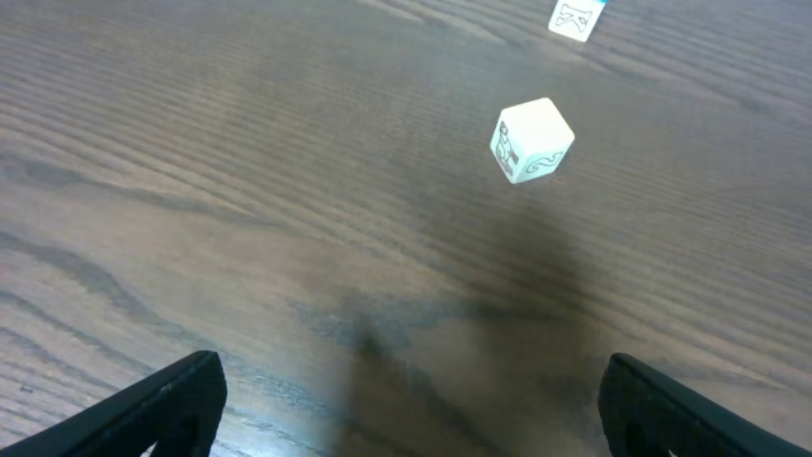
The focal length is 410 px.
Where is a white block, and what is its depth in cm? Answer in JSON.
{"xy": [534, 137], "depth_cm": 20.8}
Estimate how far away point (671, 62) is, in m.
0.284
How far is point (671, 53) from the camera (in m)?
0.288
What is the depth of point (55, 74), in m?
0.248
